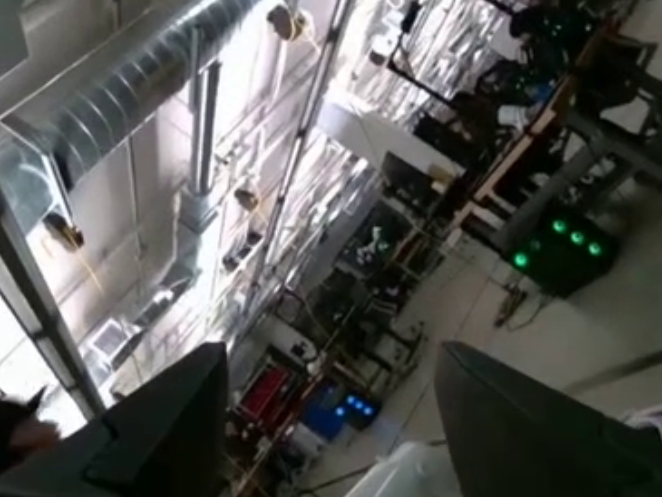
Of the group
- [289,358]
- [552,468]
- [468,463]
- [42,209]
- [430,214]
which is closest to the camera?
[552,468]

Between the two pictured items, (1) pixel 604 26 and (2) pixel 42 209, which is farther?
(1) pixel 604 26

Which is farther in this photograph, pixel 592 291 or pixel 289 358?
pixel 289 358

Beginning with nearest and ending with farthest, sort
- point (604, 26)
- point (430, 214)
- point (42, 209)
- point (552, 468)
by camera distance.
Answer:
1. point (552, 468)
2. point (42, 209)
3. point (604, 26)
4. point (430, 214)

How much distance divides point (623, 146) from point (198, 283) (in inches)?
144.48

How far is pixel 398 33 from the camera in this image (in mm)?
5061

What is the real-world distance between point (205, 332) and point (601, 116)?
3773 mm

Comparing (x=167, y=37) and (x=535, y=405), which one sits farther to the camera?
(x=167, y=37)

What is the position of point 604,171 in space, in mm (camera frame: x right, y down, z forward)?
(1646, -463, 3711)

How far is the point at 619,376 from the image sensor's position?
2.64m

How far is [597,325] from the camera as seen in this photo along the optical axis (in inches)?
124.83

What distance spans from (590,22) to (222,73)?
2.38 meters

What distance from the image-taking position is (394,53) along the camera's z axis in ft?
16.48

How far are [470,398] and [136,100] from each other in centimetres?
344.5

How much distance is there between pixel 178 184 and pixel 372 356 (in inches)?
98.18

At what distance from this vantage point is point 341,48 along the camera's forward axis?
521.4 cm

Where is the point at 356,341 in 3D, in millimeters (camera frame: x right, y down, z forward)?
(235, 917, 5791)

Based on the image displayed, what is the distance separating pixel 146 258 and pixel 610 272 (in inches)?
147.36

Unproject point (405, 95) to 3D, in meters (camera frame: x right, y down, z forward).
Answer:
(0.621, -1.305, 5.140)

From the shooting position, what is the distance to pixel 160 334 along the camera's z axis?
5466mm

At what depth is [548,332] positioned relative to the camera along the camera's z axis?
373.5 centimetres

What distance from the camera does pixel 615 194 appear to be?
3.90m

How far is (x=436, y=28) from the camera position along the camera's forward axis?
491.0 cm
